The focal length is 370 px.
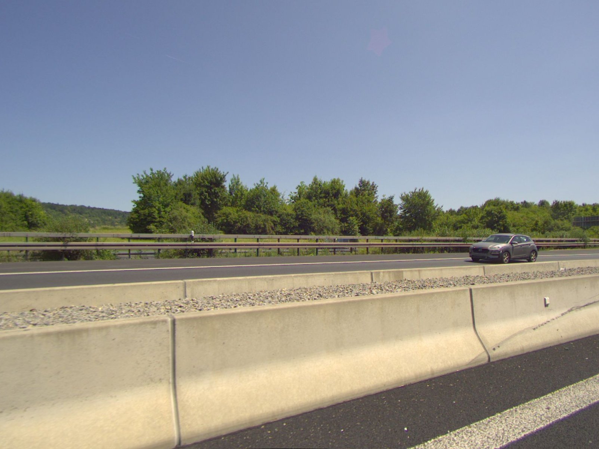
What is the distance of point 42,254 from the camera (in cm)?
1560

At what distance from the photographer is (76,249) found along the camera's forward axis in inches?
656

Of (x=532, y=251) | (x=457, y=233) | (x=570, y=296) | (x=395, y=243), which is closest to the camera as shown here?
(x=570, y=296)

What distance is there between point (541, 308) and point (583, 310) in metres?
1.13

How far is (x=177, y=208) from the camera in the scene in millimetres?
40764

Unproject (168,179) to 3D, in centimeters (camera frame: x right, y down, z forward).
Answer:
(-1496, -499, 4179)

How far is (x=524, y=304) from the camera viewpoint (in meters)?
5.09

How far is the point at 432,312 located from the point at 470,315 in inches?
27.0

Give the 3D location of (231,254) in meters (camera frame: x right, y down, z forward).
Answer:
(-3.50, 1.49, 18.98)

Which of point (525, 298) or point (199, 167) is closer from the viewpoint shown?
point (525, 298)

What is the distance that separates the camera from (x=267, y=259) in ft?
55.0

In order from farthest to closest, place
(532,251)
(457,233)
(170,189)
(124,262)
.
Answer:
(170,189) → (457,233) → (532,251) → (124,262)

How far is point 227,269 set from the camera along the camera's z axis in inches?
501

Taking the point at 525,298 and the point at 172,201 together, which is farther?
the point at 172,201

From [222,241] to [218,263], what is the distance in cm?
491

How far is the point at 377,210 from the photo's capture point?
5478 centimetres

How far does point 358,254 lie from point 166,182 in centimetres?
2939

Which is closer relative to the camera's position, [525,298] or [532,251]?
[525,298]

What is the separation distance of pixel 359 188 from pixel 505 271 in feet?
156

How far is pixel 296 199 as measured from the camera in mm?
47658

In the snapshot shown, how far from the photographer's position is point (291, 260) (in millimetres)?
16277

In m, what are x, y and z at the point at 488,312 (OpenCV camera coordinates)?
(2.35, 1.06, 4.65)

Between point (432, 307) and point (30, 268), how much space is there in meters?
12.7
